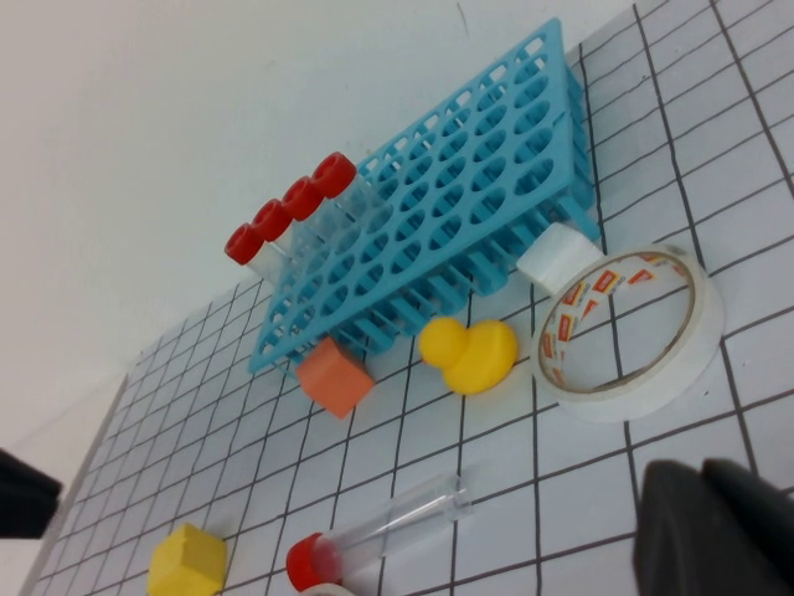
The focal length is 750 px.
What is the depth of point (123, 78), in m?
0.660
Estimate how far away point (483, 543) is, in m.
0.352
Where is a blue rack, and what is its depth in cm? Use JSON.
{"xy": [459, 236], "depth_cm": 43.7}
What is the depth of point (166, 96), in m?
0.667
